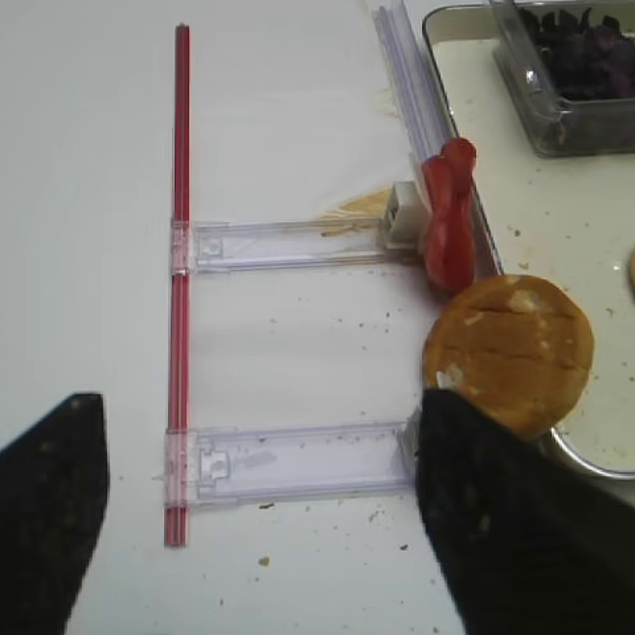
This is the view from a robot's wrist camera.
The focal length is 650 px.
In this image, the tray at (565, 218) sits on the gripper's right.
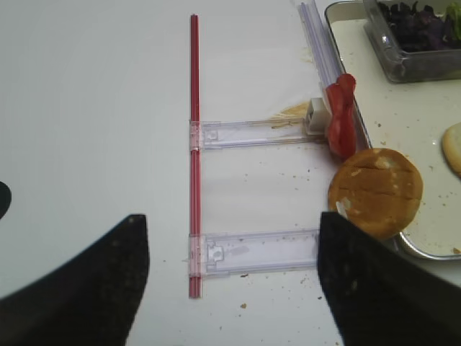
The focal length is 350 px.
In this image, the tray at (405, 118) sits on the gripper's right.
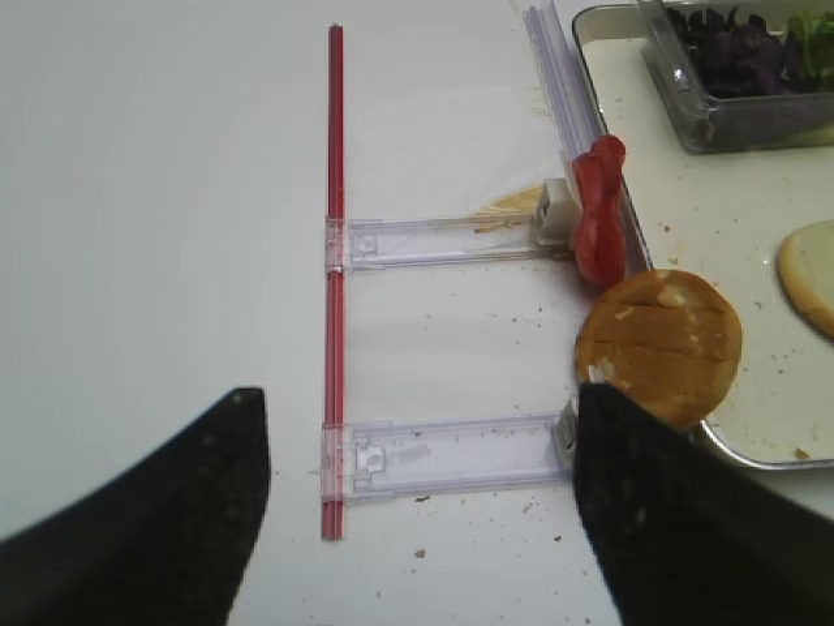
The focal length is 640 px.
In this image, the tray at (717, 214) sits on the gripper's right.
